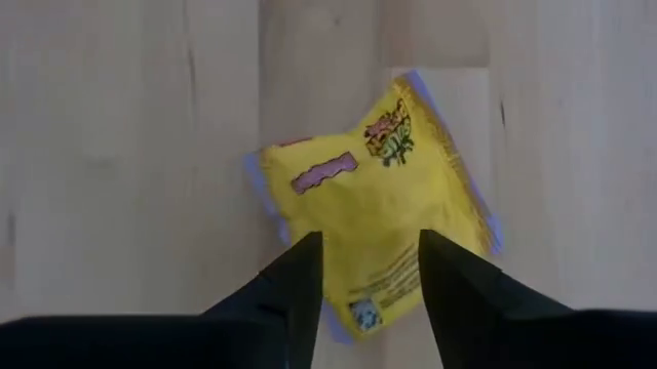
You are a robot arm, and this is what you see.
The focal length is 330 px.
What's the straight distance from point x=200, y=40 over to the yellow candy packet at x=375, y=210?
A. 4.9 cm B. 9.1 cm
B
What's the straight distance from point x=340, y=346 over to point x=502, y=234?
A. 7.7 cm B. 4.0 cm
A
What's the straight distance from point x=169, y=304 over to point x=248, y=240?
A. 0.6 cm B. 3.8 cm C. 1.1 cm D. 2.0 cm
B
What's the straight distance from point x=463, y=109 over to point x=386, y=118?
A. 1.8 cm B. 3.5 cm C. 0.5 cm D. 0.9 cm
B
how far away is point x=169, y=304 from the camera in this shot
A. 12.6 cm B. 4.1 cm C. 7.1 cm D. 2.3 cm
A
